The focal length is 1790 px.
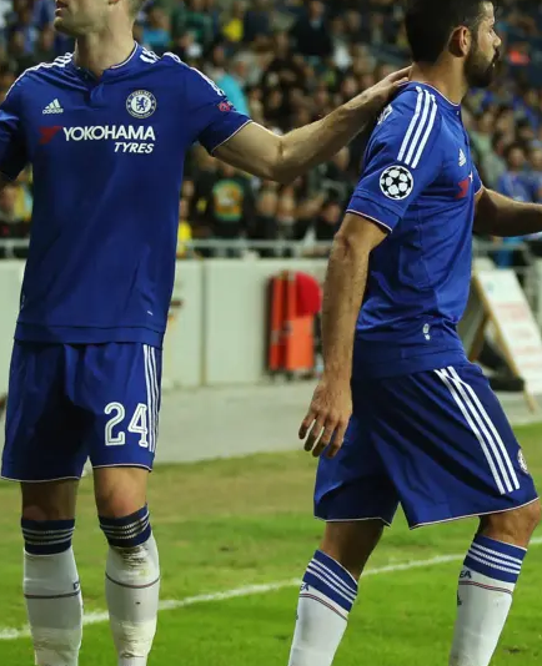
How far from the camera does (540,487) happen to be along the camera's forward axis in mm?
11680

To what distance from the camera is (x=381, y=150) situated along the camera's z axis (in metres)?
4.97

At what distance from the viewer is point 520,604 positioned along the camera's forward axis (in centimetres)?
783

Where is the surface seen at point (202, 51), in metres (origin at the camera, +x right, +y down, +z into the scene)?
(-0.90, -3.70, 23.51)

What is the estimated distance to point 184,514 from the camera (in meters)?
10.8

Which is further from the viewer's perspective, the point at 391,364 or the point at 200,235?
the point at 200,235

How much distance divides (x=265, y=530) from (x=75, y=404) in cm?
499

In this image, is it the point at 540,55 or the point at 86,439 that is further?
the point at 540,55

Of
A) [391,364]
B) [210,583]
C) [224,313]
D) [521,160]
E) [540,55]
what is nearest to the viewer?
[391,364]

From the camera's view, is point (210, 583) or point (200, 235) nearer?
point (210, 583)

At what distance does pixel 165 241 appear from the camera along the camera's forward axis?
17.5 feet

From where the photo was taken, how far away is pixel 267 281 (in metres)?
19.4

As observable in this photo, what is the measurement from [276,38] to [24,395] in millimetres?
19947

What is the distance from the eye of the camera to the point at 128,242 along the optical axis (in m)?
5.27

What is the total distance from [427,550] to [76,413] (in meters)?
4.38

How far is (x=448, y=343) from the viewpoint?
5141 mm

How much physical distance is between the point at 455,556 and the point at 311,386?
1017 cm

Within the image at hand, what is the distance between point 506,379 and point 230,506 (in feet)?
21.5

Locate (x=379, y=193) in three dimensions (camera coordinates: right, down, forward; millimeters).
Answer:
(295, -381, 4894)

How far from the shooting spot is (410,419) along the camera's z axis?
5068mm

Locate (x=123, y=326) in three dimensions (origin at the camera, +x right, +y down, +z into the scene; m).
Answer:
(-0.43, -0.02, 5.24)

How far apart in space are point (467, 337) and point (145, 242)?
11267 millimetres

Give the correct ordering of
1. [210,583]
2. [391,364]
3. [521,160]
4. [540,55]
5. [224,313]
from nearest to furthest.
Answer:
[391,364]
[210,583]
[224,313]
[521,160]
[540,55]
